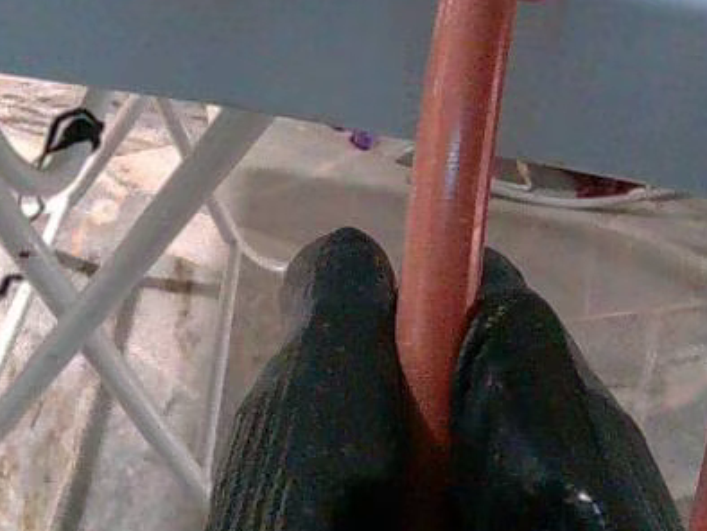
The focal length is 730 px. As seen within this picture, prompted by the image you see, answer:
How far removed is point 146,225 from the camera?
1.379 feet

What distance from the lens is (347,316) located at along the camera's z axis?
2.84 inches

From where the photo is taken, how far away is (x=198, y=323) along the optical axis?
97.2cm

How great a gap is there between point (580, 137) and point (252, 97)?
0.063 m

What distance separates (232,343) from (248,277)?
123mm

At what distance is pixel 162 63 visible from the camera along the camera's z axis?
0.419 ft

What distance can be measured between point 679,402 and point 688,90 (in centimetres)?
103.0

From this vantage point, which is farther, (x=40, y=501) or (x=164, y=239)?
(x=40, y=501)

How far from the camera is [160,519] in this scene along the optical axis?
782mm

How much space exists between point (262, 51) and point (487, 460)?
89 millimetres

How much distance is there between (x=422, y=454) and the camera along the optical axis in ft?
0.222

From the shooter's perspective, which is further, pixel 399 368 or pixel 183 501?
pixel 183 501

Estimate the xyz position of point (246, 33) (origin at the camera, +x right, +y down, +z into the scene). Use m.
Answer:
(-0.018, -0.040, 0.124)

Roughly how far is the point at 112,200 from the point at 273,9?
3.438 ft

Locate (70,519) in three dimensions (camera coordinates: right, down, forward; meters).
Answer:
(-0.295, 0.265, 0.762)

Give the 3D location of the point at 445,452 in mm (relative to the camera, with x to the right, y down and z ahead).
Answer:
(8, 17, 68)

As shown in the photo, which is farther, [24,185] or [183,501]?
[183,501]

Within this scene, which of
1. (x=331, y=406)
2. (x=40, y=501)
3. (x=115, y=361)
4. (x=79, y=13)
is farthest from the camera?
(x=40, y=501)

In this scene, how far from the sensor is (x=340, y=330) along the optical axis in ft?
0.229

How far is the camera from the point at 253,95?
133 millimetres

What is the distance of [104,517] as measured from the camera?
0.771 metres

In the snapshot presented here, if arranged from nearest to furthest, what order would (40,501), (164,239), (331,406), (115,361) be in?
(331,406)
(164,239)
(115,361)
(40,501)
